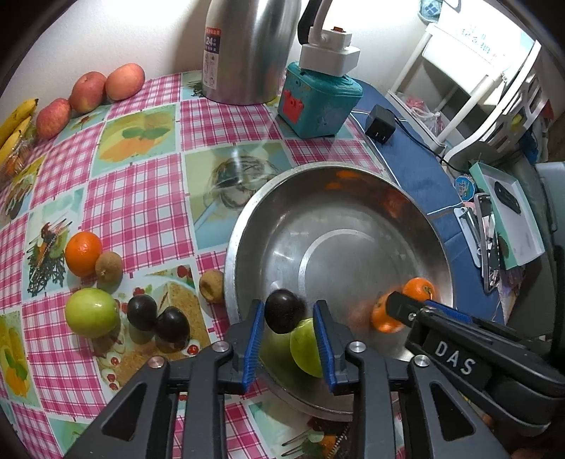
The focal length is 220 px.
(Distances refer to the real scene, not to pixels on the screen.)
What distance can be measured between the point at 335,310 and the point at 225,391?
135 millimetres

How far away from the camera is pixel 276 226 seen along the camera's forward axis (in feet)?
0.62

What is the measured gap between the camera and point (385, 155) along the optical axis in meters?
0.29

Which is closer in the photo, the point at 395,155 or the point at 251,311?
the point at 251,311

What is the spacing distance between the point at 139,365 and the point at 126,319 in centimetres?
4.0

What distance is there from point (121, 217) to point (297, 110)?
0.23 metres

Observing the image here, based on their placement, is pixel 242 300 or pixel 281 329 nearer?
pixel 281 329

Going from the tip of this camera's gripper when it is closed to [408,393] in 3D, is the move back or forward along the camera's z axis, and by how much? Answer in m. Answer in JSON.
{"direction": "back", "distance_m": 0.074}

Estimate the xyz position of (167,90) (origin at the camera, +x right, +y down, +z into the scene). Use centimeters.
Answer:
(-19.6, -26.2, 24.7)

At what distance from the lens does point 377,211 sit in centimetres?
22.8

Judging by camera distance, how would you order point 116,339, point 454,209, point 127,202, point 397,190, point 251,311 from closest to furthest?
point 251,311 → point 116,339 → point 127,202 → point 397,190 → point 454,209

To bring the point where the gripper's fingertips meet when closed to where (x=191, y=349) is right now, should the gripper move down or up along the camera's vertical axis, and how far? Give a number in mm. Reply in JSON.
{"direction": "down", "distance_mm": 43}

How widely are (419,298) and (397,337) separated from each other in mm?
45

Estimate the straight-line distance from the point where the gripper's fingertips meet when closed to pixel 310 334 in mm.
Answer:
29

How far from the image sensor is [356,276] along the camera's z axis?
199mm

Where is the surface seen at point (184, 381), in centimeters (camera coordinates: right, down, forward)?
(-3.7, 4.8, 6.2)

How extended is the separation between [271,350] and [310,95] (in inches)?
9.75

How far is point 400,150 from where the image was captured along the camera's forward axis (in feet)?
1.02

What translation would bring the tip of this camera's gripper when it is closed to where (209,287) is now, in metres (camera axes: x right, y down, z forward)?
(-0.054, -0.008, 0.014)

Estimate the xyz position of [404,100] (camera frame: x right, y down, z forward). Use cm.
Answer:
(32.4, -40.5, 42.3)

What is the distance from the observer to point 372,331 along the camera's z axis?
18.2 cm

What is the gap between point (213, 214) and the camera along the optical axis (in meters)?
0.19

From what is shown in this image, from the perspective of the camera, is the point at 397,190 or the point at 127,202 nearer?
the point at 127,202

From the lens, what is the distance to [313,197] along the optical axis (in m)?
0.21

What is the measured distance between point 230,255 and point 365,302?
131 mm

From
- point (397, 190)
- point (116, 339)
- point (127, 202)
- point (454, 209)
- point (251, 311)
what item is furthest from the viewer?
point (454, 209)

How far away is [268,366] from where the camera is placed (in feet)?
0.42
